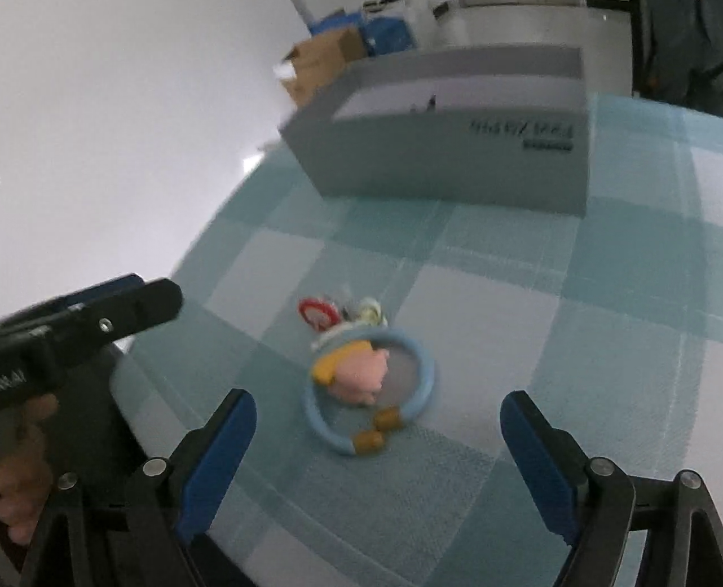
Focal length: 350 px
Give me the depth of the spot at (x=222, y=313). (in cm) approx. 22.3cm
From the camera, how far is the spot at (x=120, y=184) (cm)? approx. 76.6cm
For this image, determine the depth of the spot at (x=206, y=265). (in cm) approx. 26.5cm
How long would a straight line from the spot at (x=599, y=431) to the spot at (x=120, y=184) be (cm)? approx. 107.4cm
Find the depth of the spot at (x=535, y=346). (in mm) approx. 129mm
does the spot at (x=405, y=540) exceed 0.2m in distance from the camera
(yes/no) no
